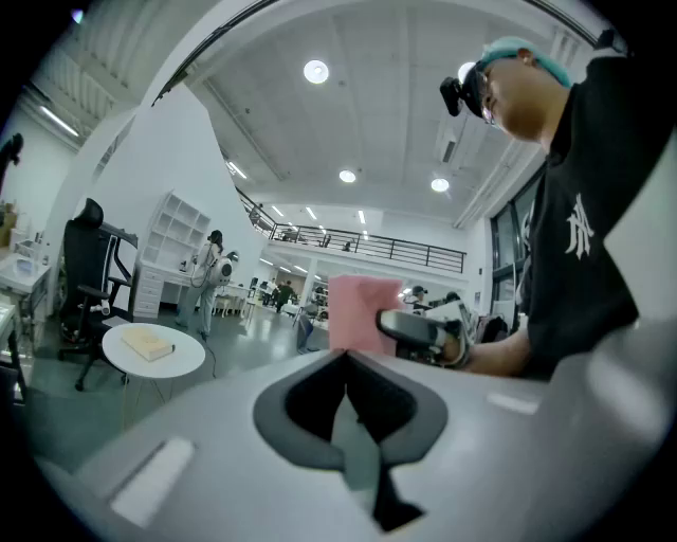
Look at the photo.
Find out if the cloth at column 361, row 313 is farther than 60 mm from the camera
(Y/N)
Y

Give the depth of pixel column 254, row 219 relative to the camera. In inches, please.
247.4 in

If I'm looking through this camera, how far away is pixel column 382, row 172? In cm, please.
568.2 cm

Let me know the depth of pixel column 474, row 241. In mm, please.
4573 mm

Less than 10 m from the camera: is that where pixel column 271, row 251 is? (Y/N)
Y

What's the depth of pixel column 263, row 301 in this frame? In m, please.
8.063 m

